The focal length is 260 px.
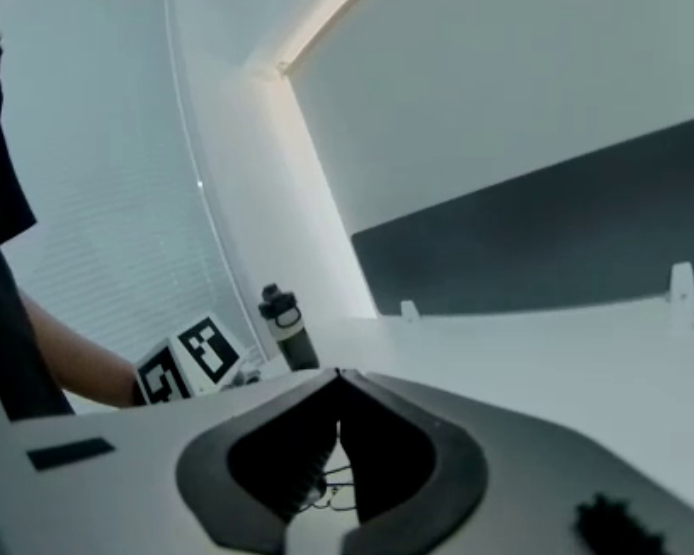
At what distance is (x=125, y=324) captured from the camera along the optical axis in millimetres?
518

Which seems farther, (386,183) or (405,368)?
(386,183)

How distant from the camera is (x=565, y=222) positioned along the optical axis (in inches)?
13.11

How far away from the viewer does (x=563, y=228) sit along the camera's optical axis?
339mm

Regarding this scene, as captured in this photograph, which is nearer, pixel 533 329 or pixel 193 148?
pixel 533 329

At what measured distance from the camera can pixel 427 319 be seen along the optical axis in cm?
60.8

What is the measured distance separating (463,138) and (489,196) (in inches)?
7.95

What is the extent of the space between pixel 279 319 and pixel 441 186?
0.488 metres

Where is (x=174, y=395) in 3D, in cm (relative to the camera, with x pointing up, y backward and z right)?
(-9.8, -17.7, -13.6)

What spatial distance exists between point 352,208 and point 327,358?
464 mm

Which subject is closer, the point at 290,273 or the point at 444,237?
the point at 444,237

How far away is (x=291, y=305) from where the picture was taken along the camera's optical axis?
0.529 m

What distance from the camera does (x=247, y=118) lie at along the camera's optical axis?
73.1 centimetres

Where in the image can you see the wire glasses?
(329, 487)

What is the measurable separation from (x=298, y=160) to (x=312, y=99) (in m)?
0.221

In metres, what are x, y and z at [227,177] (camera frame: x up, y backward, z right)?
(0.293, -0.689, -0.364)

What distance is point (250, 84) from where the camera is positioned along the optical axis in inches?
29.10

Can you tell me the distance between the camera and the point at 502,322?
0.461m
